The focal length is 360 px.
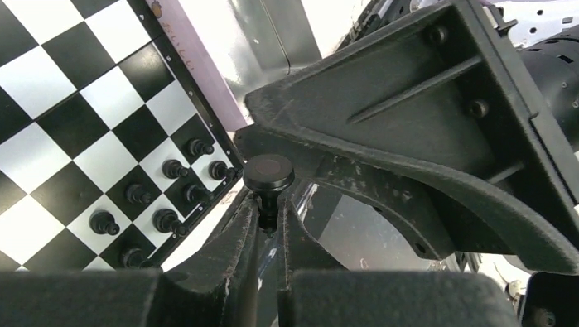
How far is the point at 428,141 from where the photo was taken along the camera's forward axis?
0.125 meters

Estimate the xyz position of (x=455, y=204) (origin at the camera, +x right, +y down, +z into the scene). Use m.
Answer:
(0.078, 0.020, 0.170)

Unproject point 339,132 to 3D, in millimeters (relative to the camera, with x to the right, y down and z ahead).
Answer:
(17, -10, 121)

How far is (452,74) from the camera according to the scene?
0.393 feet

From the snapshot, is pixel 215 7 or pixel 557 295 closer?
pixel 557 295

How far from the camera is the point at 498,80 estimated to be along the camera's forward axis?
0.116 meters

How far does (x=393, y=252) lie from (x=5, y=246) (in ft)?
1.802

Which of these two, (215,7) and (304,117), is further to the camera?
(215,7)

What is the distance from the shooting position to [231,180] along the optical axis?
30.6 cm

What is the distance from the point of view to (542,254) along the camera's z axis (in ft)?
0.389

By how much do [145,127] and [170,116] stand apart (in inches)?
0.86

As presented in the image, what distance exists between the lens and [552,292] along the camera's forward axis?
0.509ft

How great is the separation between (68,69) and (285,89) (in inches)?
6.89

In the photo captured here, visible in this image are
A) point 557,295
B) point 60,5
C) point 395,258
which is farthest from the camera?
point 395,258

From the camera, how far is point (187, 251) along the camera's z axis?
32.3 cm

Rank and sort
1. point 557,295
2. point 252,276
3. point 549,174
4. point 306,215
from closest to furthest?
point 252,276 < point 549,174 < point 557,295 < point 306,215

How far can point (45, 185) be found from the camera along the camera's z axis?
22.2cm

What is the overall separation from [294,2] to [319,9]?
3.86 inches

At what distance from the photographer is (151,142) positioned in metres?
0.270

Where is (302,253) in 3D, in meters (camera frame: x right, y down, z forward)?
(0.003, 0.022, 0.088)

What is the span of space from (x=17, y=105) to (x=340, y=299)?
9.57 inches

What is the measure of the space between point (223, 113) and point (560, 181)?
0.801 feet

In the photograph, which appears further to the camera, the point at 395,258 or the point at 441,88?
the point at 395,258
